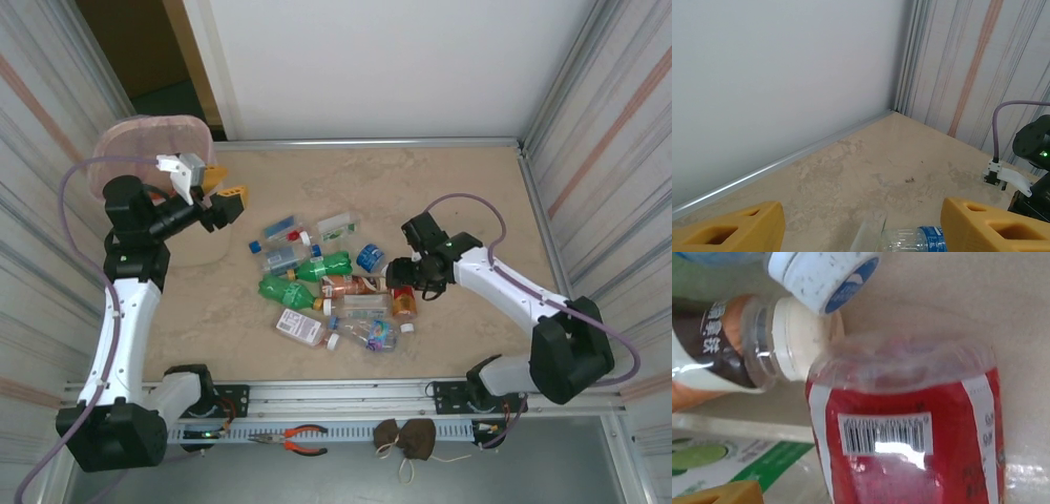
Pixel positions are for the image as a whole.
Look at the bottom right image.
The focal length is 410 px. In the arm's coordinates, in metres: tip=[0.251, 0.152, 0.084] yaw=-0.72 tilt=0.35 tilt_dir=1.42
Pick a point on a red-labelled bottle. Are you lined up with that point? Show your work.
Red-labelled bottle: at (914, 491)
Going straight down, the gripper lands at: (927, 472)
Gap right in the picture ≈ -0.003 m
Gap up in the picture ≈ -0.005 m
Picture right, in the arm's axes = (cos(yaw), sin(yaw)) = (cos(-0.72), sin(-0.72)) = (0.752, -0.659)
Picture up, in the arm's axes = (-sin(yaw), cos(yaw)) = (0.659, 0.752)
Move = gap right × picture right + gap up × picture up = -0.003 × (0.752, -0.659) + (-0.005) × (0.659, 0.752) = (-0.006, -0.002) m
Target = tip + move = (0.251, 0.152) + (-0.006, -0.002) = (0.245, 0.150) m
Distance to move = √((-0.006)² + (-0.002)²) = 0.006 m
Lined up (within 0.02 m)? 0.006 < 0.02, so yes
